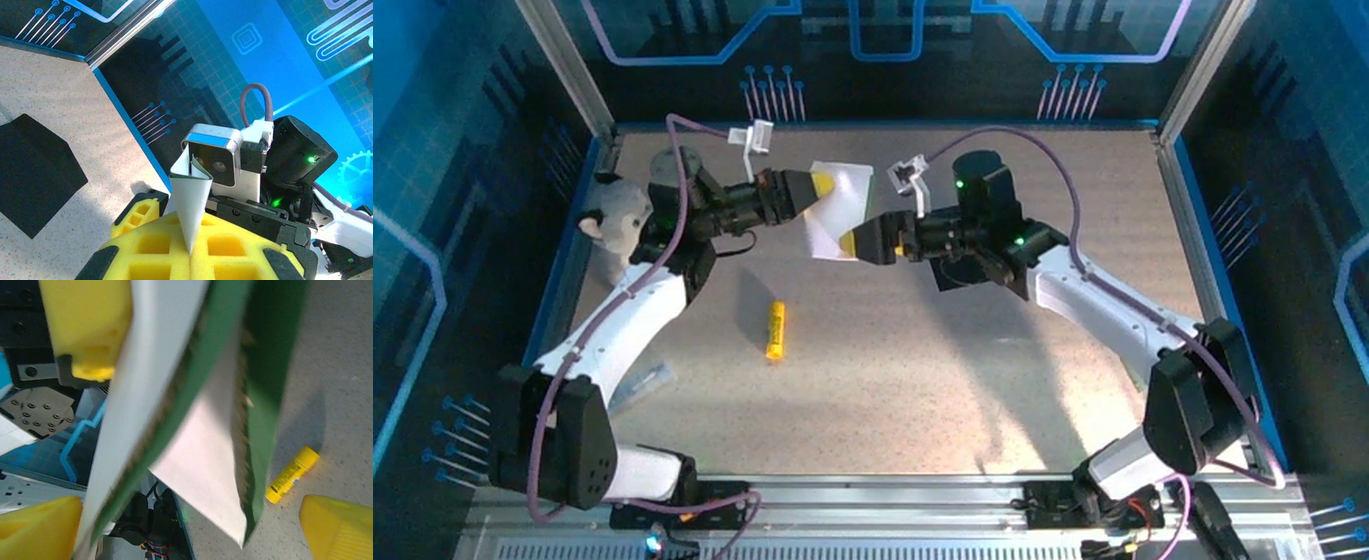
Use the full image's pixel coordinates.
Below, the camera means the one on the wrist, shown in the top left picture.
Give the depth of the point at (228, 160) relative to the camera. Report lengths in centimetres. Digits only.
15.7
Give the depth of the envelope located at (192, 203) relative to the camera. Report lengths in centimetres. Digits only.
6.4
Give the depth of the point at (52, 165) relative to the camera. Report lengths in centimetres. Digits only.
43.2
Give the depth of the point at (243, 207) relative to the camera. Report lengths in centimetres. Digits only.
18.0
